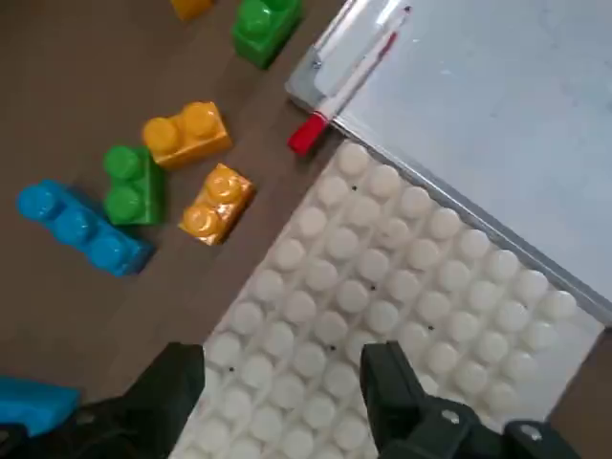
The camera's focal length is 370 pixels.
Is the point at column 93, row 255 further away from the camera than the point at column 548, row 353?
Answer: no
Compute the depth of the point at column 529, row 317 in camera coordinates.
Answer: 12.5 inches
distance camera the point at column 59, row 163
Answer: 13.0 inches
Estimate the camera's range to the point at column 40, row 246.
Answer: 13.0 inches
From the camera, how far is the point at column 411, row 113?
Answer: 12.7 inches
